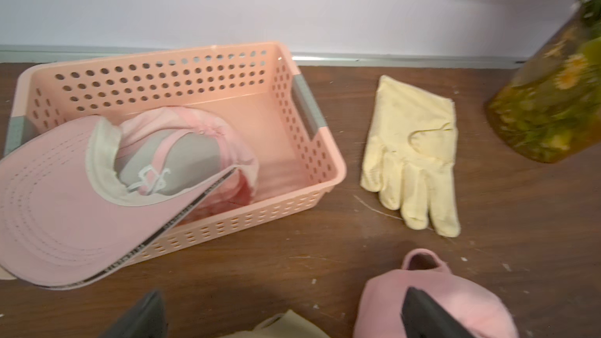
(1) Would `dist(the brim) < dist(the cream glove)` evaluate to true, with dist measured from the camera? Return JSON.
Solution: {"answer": "yes"}
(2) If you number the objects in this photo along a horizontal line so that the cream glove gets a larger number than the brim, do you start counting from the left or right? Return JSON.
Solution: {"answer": "left"}
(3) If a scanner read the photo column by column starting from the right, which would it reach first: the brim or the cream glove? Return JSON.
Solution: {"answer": "the cream glove"}
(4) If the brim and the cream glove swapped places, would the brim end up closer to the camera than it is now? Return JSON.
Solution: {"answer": "no"}
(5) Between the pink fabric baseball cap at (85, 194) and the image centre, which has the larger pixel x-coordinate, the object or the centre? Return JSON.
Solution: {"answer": "the centre"}
